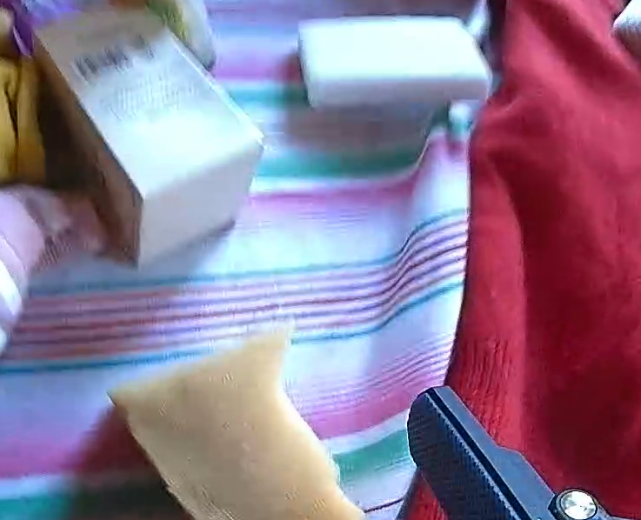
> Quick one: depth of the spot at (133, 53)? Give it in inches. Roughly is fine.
The depth is 7 in.
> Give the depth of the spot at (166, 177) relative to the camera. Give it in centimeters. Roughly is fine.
About 16 cm from the camera.
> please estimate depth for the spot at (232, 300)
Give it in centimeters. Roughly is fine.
21 cm.
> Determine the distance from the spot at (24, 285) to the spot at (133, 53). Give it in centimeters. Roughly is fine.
Estimated: 10 cm.
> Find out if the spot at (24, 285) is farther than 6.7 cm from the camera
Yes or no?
Yes
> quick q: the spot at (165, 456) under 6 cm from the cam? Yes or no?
No
